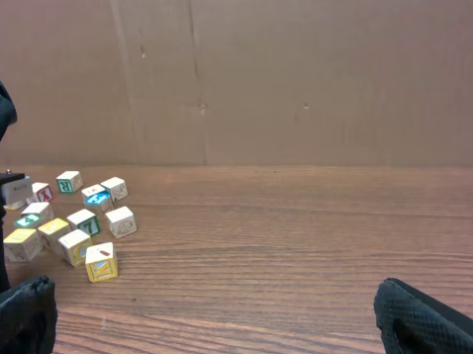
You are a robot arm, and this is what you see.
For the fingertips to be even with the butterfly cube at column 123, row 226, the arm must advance 30.2 cm.
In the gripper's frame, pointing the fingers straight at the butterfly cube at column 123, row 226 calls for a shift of 14.0 cm left and 17.8 cm down.
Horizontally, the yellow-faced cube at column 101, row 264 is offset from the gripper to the left.
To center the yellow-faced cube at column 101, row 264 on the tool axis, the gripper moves 13.9 cm left and 17.2 cm down.
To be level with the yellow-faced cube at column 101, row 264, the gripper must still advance 21.7 cm.
